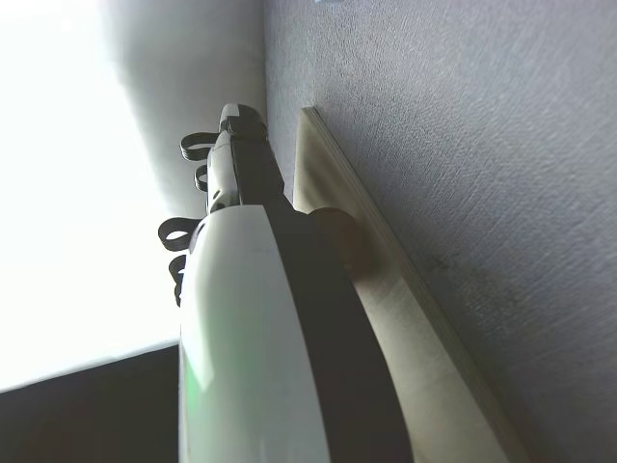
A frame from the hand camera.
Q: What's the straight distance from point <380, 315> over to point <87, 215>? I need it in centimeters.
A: 28.6
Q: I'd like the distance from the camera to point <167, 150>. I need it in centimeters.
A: 24.7
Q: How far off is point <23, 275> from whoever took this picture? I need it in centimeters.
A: 30.3
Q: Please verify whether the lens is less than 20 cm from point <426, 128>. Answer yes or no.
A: Yes.
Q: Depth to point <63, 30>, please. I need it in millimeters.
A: 170
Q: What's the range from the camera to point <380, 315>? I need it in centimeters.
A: 13.1
